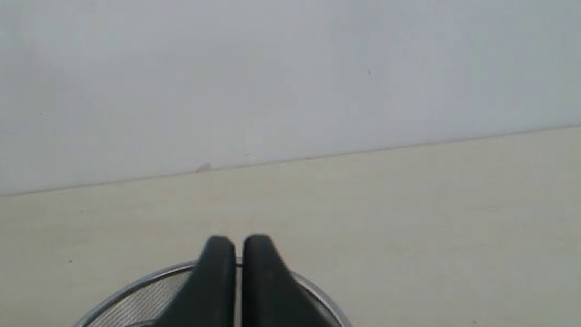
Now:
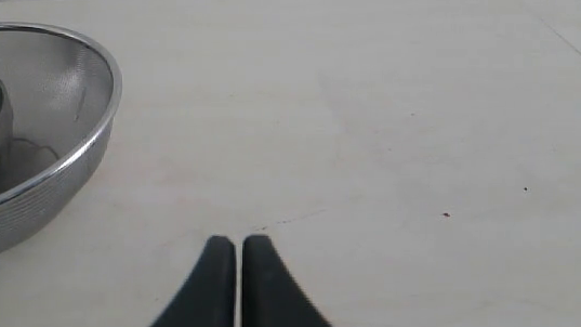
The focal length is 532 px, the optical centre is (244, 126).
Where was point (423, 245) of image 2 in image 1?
out of view
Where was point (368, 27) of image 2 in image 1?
out of view
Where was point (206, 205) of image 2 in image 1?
out of view
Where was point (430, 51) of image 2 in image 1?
out of view
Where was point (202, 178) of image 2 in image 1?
out of view
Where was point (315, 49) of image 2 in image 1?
out of view
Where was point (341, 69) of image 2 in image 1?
out of view
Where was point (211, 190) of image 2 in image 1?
out of view
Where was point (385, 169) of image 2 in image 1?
out of view
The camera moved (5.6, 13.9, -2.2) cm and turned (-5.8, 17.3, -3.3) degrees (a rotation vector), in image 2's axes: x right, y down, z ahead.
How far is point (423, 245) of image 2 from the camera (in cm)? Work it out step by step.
Match in image 1: out of view, so can't triangulate
Depth by eye ≈ 32.5 cm
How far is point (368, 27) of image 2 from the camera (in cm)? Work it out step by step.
Match in image 1: out of view, so can't triangulate
Depth by eye ≈ 57.0 cm
